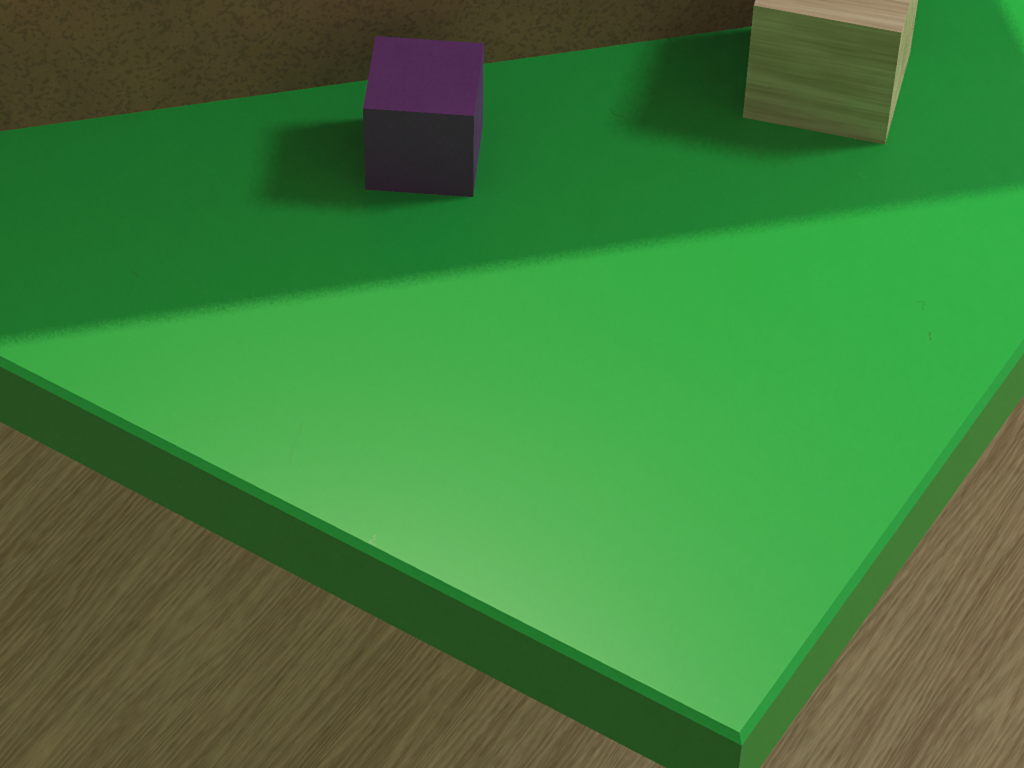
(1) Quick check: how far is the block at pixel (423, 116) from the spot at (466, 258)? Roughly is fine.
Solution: ~44 mm.
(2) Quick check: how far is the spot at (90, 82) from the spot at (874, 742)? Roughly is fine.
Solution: ~812 mm.
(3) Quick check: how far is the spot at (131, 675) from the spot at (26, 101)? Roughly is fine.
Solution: ~753 mm.
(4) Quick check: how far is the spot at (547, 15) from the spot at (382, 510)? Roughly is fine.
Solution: ~199 mm.
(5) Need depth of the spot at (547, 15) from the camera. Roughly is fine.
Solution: ~930 mm.
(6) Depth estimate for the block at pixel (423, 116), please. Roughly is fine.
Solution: ~874 mm.
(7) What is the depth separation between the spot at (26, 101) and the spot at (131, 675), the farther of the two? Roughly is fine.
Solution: ~708 mm.
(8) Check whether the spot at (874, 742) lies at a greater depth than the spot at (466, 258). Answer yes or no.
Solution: Yes.
